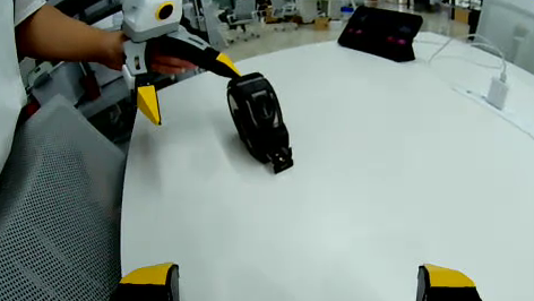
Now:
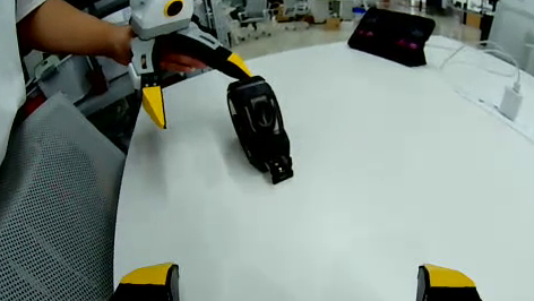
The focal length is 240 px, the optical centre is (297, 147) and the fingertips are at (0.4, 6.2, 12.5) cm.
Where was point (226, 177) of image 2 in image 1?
[228, 169]
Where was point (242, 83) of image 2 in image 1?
[241, 79]
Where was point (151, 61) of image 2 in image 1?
[144, 62]
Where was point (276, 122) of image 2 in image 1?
[276, 115]
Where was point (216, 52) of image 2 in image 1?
[205, 53]
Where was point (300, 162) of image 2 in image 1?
[299, 154]
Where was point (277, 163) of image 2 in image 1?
[278, 154]
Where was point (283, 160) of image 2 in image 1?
[284, 151]
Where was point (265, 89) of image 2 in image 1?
[264, 85]
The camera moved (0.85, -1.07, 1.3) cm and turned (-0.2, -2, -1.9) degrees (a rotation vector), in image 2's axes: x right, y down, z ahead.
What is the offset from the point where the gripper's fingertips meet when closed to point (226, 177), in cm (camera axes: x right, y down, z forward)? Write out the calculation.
Same point in image 1: (228, 169)
Lens distortion: small
Without the rotation = (228, 169) rotated by (0.2, 2, 1.9) degrees = (236, 166)
Disparity in y = 166 − 177 = -11 px
Pixels from centre = 166 − 147 = 19 px
Depth = (focal length × move down − pixels from centre × move ahead) / disparity = (240 × (-1.07) − 19 × 1.3) / (-11) = (-256.8 − 24.7) / (-11) = -281.5 / (-11) = 25.6 cm
Right of the camera ≈ -7.9 cm
Down from the camera ≈ 3.3 cm
From the fingertips = (right, down, depth) − fingertips = (-7.9, 3.3, 25.6) − (0.4, 6.2, 12.5) = (-8.3, -2.9, 13.1) cm
Between the fingers? no
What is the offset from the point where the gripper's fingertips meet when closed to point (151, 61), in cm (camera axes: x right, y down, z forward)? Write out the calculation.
Same point in image 1: (144, 62)
Lens distortion: too large to triangulate
Estimated depth ≈ 23.5 cm
Right of the camera ≈ -17.6 cm
Down from the camera ≈ -10.3 cm
From the fingertips = (right, down, depth) − fingertips = (-17.6, -10.3, 23.5) − (0.4, 6.2, 12.5) = (-18.0, -16.5, 11.0) cm
Between the fingers? no
